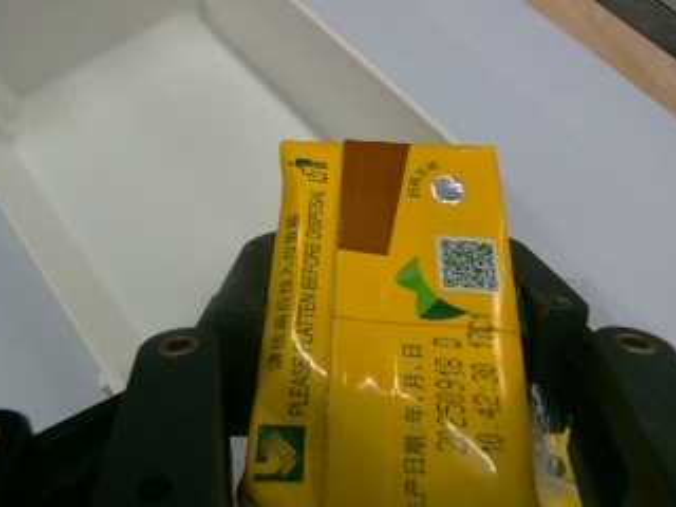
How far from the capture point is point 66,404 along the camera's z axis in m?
0.261

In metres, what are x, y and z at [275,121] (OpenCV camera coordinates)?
(-0.044, -0.094, 0.329)

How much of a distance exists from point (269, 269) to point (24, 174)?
30.7 cm

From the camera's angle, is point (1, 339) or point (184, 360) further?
point (1, 339)

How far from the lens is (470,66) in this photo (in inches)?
13.60

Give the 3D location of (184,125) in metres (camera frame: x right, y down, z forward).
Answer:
(-0.109, -0.091, 0.331)

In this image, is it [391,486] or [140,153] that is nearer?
[391,486]

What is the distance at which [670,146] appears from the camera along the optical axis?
0.310 m

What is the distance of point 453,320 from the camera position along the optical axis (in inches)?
3.00

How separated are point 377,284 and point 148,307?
0.774ft

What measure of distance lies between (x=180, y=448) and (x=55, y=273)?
0.258 metres

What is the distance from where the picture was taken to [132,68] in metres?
0.352

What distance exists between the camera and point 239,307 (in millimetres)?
78

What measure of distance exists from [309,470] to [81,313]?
234mm

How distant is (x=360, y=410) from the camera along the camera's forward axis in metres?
0.070

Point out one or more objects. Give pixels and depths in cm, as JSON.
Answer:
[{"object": "yellow drink carton", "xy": [404, 349], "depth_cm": 7.4}, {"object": "tray", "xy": [1, 172], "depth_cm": 30.1}]

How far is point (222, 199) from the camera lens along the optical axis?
306 mm

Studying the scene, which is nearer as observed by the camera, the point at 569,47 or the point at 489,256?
the point at 489,256
